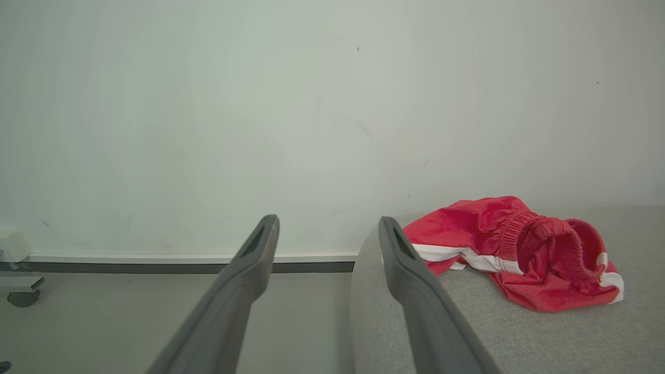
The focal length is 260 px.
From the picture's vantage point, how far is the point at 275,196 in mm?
656

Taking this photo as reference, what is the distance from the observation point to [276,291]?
720mm

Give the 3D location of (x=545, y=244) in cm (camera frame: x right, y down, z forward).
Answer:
(21.0, 3.7, 24.1)

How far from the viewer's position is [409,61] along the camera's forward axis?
0.52 metres

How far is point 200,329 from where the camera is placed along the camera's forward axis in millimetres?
61

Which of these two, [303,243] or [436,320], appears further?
[303,243]

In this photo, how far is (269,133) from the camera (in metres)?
0.58

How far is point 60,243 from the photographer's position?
0.72m

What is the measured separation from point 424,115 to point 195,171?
55.8 cm

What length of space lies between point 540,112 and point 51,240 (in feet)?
4.44

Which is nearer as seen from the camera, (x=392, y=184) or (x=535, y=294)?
(x=535, y=294)

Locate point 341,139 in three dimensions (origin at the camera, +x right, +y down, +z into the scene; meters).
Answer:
(0.022, -0.156, 0.590)

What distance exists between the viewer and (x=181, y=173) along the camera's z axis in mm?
625

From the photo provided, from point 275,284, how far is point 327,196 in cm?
30.8

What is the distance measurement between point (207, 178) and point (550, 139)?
33.28 inches

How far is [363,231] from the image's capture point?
71.0 cm

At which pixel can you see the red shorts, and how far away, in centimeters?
(499,244), 25.8 centimeters

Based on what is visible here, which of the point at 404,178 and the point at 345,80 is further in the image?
the point at 404,178
